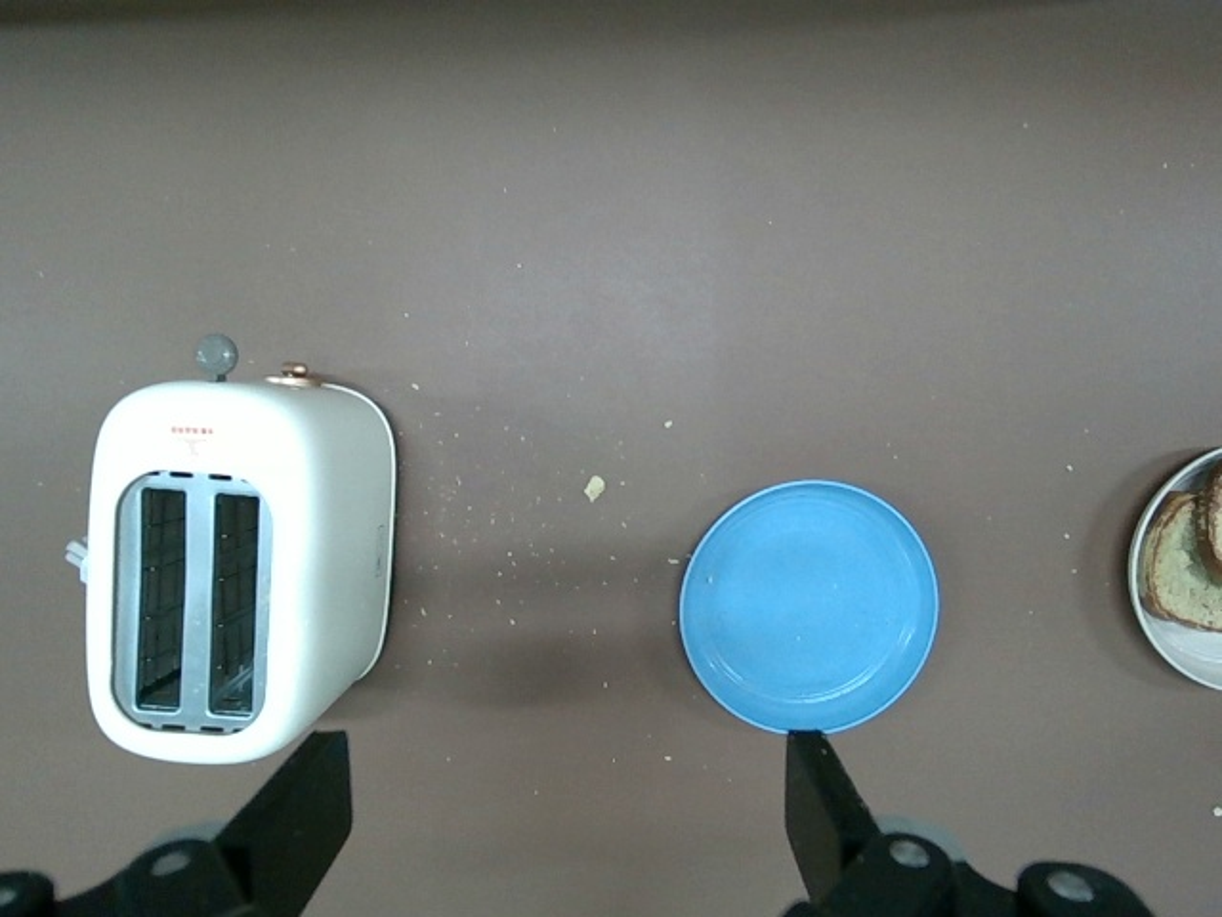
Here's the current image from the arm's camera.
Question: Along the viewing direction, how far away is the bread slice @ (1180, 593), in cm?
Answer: 56.2 centimeters

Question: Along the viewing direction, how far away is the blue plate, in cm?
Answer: 57.7 centimeters

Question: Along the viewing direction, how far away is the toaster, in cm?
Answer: 43.0 centimeters

